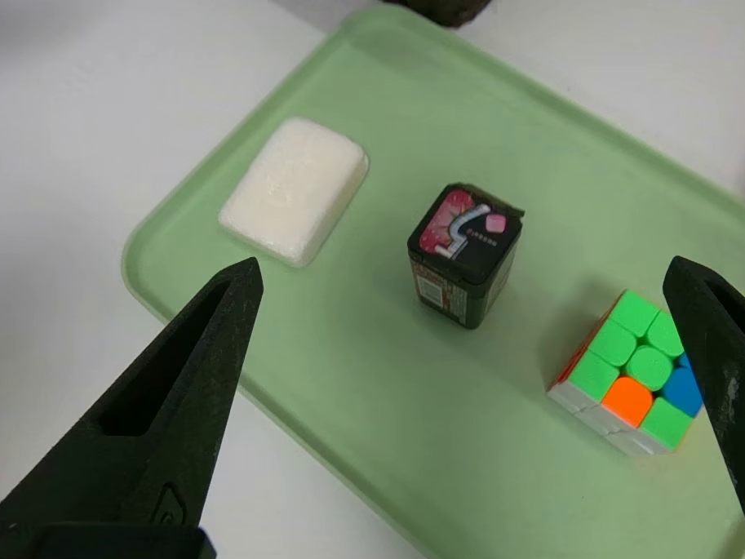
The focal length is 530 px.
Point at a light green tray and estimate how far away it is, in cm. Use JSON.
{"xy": [419, 457], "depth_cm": 29.0}
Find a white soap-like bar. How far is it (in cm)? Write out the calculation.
Position in the image: (294, 189)
Edge pixels: (258, 247), (334, 131)
Apparent size = √((334 − 258)² + (247 − 131)²) = 139 px
Actual size ≈ 8.6 cm
Depth = focal length × actual size ÷ apparent size = 530 × 8.6 ÷ 139 = 32.8 cm
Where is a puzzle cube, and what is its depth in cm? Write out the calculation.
Position in the image: (631, 371)
Edge pixels: (585, 339), (694, 417)
Apparent size = √((694 − 585)² + (417 − 339)²) = 134 px
Actual size ≈ 5.8 cm
Depth = focal length × actual size ÷ apparent size = 530 × 5.8 ÷ 134 = 22.9 cm
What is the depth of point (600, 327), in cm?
25.1
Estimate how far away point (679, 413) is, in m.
0.234
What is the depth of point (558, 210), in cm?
33.2
